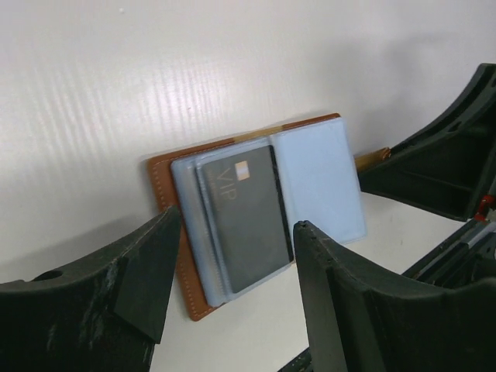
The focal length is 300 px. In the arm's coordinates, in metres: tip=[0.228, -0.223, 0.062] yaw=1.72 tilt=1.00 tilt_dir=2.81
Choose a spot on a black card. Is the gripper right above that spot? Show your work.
Black card: pixel (242, 184)
Where the gripper would land: (204, 220)
Offset right in the picture ≈ 0.025 m
Offset up in the picture ≈ 0.020 m
Picture right, in the arm's axes = (cos(yaw), sin(yaw)) = (cos(1.72), sin(1.72)) = (-0.149, 0.989)
Picture up, in the arm's axes = (-sin(yaw), cos(yaw)) = (-0.989, -0.149)
Move = offset right * picture right + offset up * picture up = 0.025 * (-0.149, 0.989) + 0.020 * (-0.989, -0.149) = (-0.024, 0.022) m
Target = tip + move = (0.228, -0.223) + (-0.024, 0.022) = (0.204, -0.201) m
Length of the move = sqrt((-0.024)^2 + 0.022^2) = 0.033 m
Lined up (within 0.02 m)? 0.033 >= 0.02, so no
